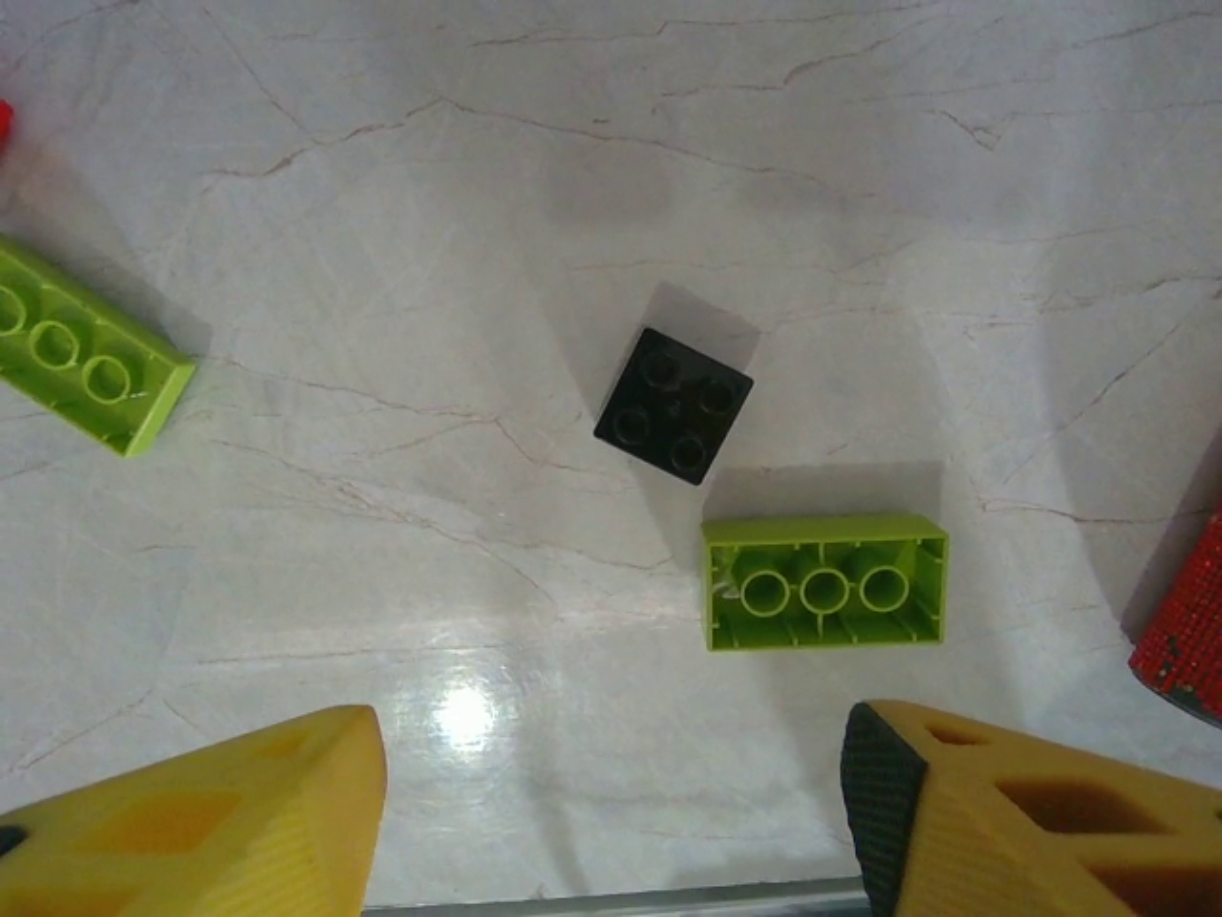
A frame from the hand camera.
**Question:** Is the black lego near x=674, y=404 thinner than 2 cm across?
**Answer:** no

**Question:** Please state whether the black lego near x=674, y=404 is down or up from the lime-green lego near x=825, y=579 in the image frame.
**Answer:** up

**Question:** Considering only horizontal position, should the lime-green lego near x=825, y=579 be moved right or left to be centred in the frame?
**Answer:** left

